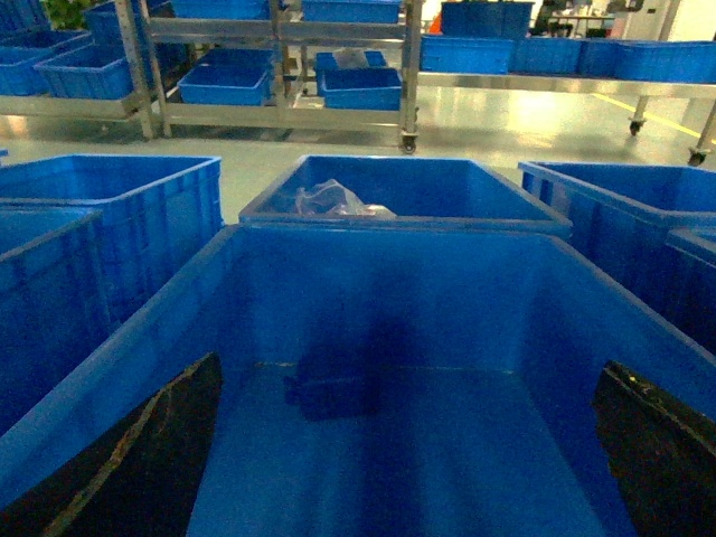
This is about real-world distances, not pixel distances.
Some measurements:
(1) Estimate the distance that separates the spot at pixel (273,194) and the spot at pixel (169,369). Round it.
Solution: Close to 14 inches.
(2) From where the camera sits, does the spot at pixel (552,322) lie nearer than the spot at pixel (169,369)?
Solution: no
(3) Please estimate how far the spot at pixel (305,451) lies from the spot at pixel (552,322). Round it.
Solution: My estimate is 10 inches.
(4) From this vantage point, how far off is the spot at pixel (119,464)? Round it.
Solution: The depth is 3 inches.
(5) Need depth of the spot at pixel (305,451) from the camera. Round it.
Solution: I'd say 15 inches.
(6) Give an estimate of the distance between the spot at pixel (674,487) and the spot at pixel (359,411). Round it.
Solution: They're about 14 inches apart.
(7) Work out how far the spot at pixel (273,194) is from the camera's viewpoint. Round it.
Solution: 23 inches, roughly.
